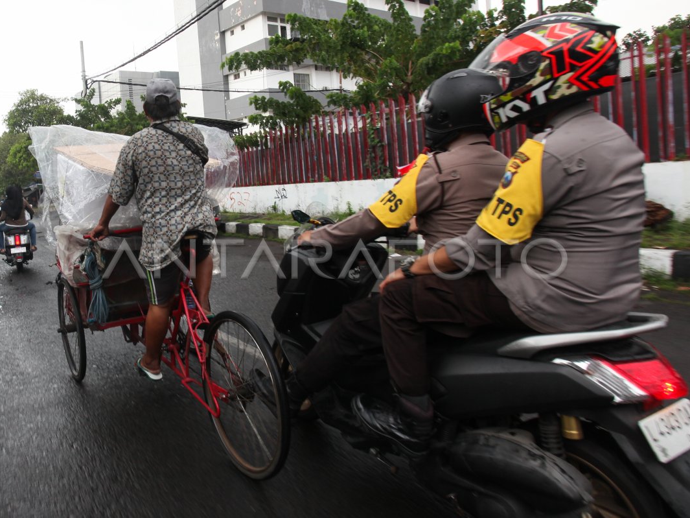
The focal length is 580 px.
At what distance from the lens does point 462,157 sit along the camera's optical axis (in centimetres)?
201

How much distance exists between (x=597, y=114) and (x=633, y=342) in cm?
67

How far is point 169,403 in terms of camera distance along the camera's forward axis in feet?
10.8

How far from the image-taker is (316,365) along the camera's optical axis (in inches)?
86.3

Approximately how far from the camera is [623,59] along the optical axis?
700cm

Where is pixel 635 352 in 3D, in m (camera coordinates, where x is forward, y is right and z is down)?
(1.63, 0.81, 0.26)

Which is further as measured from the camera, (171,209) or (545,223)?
(171,209)

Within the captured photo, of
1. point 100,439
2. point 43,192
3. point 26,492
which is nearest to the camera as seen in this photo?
point 26,492

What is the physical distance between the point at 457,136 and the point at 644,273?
414cm

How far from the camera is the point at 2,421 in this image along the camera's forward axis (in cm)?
310

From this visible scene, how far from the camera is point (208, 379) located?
270 cm

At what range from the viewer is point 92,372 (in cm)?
383

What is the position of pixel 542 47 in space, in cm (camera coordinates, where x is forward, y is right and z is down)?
(170, 57, -61)

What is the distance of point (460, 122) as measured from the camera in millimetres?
2035

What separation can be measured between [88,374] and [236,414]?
5.55ft

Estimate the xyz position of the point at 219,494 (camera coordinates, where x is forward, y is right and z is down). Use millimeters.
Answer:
(2333, -504, 947)

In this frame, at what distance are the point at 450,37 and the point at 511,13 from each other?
2.74 meters

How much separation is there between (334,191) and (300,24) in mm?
4253

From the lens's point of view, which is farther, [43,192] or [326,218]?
[43,192]

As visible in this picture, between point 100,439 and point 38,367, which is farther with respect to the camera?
point 38,367

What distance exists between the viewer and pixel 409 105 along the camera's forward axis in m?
9.72

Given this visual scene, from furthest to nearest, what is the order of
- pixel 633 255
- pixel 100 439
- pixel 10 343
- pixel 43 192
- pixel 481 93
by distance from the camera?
pixel 10 343, pixel 43 192, pixel 100 439, pixel 481 93, pixel 633 255

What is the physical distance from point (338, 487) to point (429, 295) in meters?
1.01
